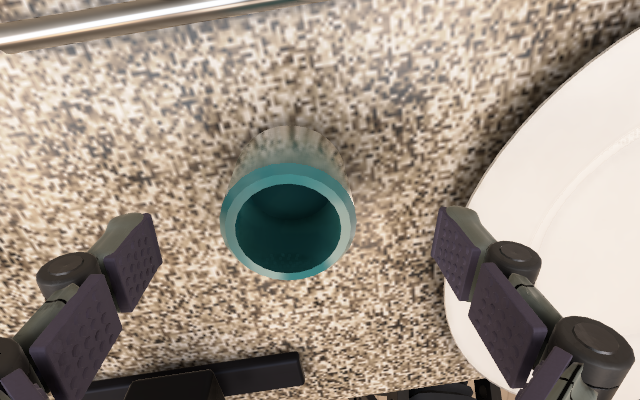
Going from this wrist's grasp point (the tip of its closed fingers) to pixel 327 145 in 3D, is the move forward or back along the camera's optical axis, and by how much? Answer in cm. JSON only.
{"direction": "forward", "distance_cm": 3.6}

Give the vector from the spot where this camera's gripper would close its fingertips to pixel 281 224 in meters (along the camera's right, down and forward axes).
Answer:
(-0.013, 0.001, 0.058)

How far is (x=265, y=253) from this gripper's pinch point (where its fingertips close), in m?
0.04

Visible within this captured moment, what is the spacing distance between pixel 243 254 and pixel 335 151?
6.8 centimetres

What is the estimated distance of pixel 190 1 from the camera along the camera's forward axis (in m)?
0.15

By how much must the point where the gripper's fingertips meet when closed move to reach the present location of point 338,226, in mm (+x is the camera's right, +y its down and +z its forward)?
(17, -1, 22)

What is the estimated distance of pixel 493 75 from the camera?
180 millimetres

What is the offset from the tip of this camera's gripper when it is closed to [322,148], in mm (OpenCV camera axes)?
(9, -37, 26)

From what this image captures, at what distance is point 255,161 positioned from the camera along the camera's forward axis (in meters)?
0.15

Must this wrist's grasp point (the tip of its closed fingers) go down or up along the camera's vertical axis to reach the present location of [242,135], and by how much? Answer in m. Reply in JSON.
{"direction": "up", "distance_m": 0.047}

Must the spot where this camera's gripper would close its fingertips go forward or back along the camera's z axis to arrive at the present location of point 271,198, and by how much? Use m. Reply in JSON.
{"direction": "forward", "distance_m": 0.057}

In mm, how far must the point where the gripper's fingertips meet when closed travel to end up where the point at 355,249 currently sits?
93

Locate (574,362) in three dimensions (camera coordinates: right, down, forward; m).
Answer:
(0.054, 0.035, 0.077)

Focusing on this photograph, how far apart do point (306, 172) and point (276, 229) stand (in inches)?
2.41

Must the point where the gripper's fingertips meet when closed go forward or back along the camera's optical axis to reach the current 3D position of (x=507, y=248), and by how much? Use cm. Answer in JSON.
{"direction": "back", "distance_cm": 3.0}

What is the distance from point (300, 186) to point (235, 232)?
0.183ft

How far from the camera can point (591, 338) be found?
8.0 centimetres

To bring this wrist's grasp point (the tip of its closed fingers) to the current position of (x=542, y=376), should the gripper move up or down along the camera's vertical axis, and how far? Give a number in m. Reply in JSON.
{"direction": "down", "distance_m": 0.023}

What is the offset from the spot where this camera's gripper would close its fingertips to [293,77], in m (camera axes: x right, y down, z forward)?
(-0.005, -0.073, 0.036)

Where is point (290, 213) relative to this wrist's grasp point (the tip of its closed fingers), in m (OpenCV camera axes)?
(-0.008, -0.005, 0.062)
